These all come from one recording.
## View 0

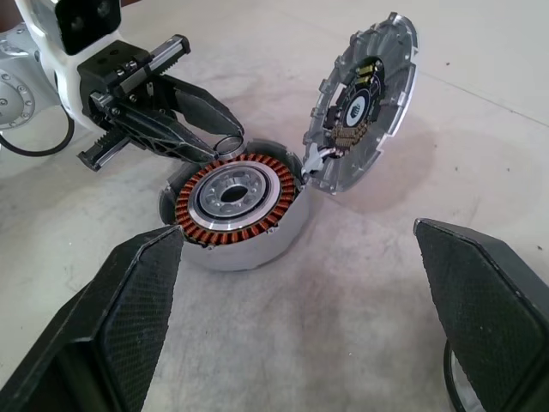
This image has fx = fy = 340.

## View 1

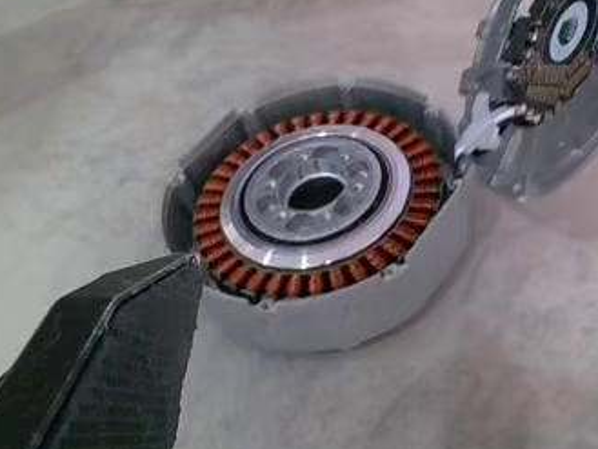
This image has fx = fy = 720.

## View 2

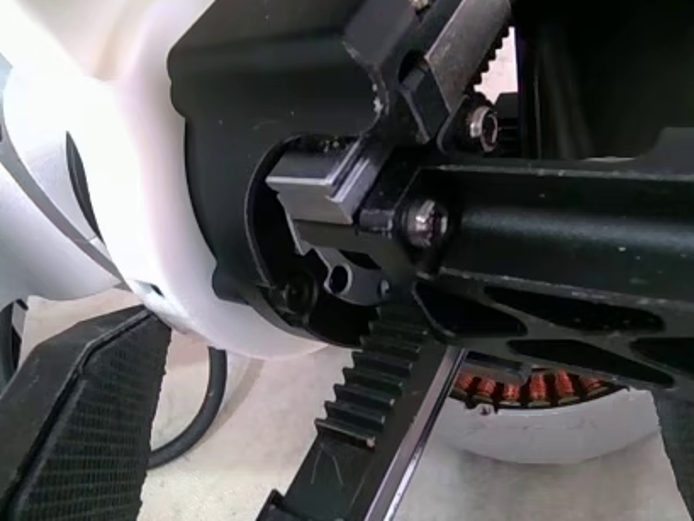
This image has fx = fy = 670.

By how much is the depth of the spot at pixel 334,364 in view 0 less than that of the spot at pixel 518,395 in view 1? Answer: 26 mm.
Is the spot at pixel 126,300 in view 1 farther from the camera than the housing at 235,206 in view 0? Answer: No.
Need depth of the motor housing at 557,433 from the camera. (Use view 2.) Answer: Approx. 148 mm.
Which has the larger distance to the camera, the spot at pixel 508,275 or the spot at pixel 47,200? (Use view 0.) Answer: The spot at pixel 47,200.
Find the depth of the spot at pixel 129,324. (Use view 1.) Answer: Approx. 80 mm.
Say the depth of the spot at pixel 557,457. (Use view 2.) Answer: Approx. 154 mm.
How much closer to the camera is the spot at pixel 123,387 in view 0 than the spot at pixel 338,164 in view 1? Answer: 160 mm.
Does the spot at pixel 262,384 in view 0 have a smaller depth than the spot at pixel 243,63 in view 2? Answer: No.
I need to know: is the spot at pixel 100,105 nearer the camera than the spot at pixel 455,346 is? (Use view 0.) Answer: No.
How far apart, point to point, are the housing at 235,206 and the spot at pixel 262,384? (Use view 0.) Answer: Approx. 95 mm.
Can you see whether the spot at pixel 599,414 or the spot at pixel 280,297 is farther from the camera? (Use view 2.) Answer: The spot at pixel 599,414.
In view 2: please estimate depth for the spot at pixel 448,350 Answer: Approx. 86 mm.
